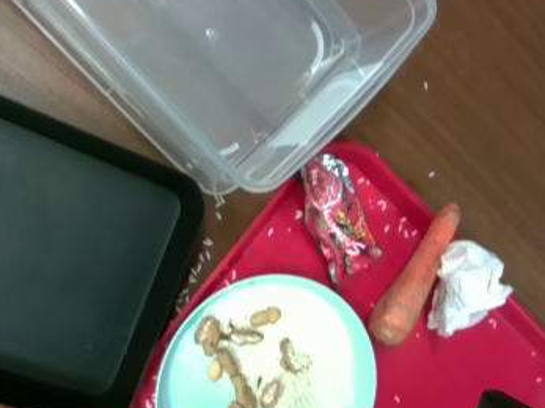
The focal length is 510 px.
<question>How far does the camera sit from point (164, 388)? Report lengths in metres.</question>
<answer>0.37 metres.</answer>
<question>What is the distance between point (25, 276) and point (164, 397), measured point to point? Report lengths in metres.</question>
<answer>0.13 metres.</answer>
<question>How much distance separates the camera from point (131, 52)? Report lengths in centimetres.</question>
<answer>38 centimetres.</answer>
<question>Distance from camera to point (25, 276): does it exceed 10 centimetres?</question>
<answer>Yes.</answer>
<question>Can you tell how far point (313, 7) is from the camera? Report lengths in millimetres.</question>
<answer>428 millimetres.</answer>
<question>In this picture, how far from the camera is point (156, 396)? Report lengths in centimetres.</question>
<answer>36 centimetres.</answer>
